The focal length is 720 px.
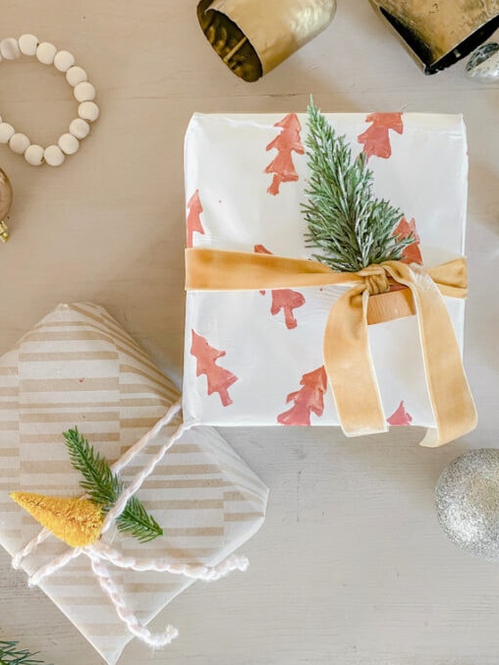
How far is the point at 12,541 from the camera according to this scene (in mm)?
713

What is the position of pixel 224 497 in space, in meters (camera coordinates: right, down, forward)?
(-0.03, 0.16, 0.72)

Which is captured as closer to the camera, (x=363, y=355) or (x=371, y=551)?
(x=363, y=355)

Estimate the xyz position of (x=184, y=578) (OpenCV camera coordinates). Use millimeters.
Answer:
(-65, 243, 720)

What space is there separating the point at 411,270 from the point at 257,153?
0.18m

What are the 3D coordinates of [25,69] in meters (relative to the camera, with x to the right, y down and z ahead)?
(-0.25, -0.30, 0.80)

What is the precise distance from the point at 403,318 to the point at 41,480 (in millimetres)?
381

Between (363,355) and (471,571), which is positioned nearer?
(363,355)

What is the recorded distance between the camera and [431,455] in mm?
809

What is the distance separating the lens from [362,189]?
21.6 inches

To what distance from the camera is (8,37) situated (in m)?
0.80

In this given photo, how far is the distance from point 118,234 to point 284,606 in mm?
457

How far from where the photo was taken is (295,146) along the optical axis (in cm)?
65

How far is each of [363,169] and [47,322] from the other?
1.14 feet

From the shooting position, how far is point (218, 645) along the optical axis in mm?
818

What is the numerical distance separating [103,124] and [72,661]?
0.60 m

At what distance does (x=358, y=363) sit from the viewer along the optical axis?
0.60 metres

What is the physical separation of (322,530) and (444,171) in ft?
1.36

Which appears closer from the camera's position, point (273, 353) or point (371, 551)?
point (273, 353)

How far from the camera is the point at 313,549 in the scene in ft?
2.66

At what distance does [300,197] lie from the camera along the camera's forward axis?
0.64 m
